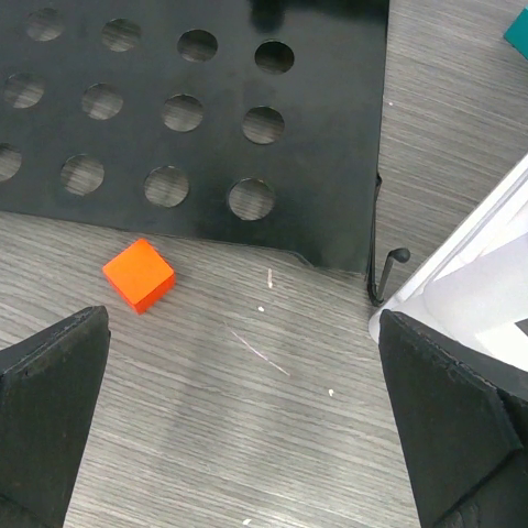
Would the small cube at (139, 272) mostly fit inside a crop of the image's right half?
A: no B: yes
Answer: A
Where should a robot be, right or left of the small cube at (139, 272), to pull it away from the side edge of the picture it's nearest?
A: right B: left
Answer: A
